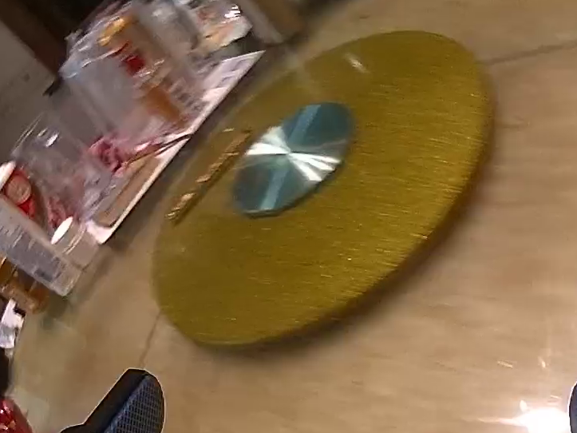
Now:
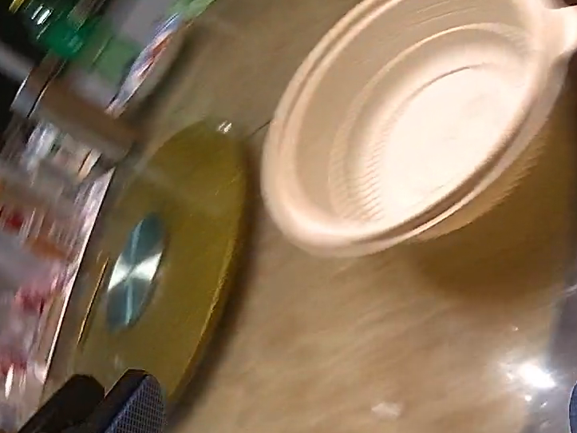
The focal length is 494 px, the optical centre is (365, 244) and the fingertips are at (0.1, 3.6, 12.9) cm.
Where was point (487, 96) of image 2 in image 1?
out of view
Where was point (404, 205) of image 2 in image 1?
out of view
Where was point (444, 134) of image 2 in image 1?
out of view
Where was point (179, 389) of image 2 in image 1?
[348, 302]
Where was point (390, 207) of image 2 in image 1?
out of view
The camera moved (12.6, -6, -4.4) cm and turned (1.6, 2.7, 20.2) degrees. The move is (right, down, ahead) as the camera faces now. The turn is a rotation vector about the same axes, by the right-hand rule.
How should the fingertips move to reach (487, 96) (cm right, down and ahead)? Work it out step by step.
Same point in image 1: out of view, so can't triangulate
Depth ≈ 22.8 cm
Right of the camera ≈ 5.9 cm
Down from the camera ≈ -7.2 cm
Offset = (right, down, depth) − fingertips = (5.9, -7.2, 22.8) − (0.1, 3.6, 12.9) = (5.8, -10.8, 9.9) cm
If I closed now, would that point be between the fingertips? no
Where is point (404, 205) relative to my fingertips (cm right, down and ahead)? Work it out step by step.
Same point in image 1: out of view, so can't triangulate
Depth ≈ 23.1 cm
Right of the camera = (x − centre x) × depth / focal length = (404 − 365) × 23.1 / 494 = 1.8 cm
Down from the camera = (y − centre y) × depth / focal length = (205 − 244) × 23.1 / 494 = -1.8 cm
Offset = (right, down, depth) − fingertips = (1.8, -1.8, 23.1) − (0.1, 3.6, 12.9) = (1.7, -5.4, 10.2) cm
If I closed now, would that point be between the fingertips? no
